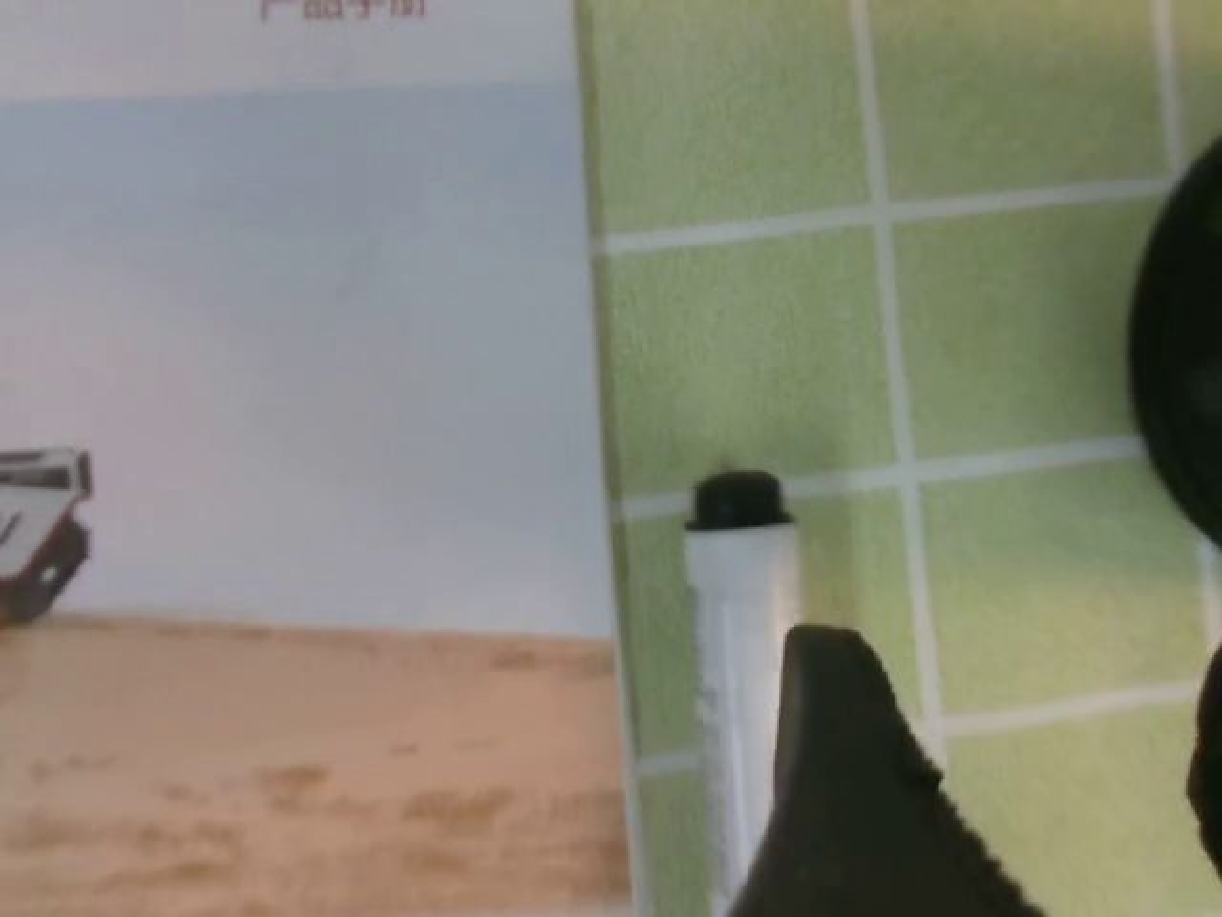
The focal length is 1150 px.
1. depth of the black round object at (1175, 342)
approximately 17cm
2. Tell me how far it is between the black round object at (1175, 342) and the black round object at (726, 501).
approximately 7cm
